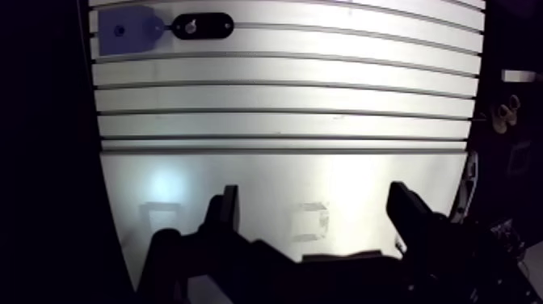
[request] Does the camera see the blue block at column 125, row 30 from a shorter distance than the black oval holder at column 216, row 26?
[reply] yes
[request] Report the depth value at the spot at column 436, row 175. Answer in a sentence.
[reply] The distance between the lens and the spot at column 436, row 175 is 617 mm.
[request] Give me the range from the camera to the slotted aluminium table at column 283, row 97. Answer in a sentence.
[reply] From where the picture was taken, the slotted aluminium table at column 283, row 97 is about 545 mm away.
[request] Give the depth of the spot at column 89, row 37 relative to the camera. Answer in a sentence.
[reply] The spot at column 89, row 37 is at a depth of 474 mm.
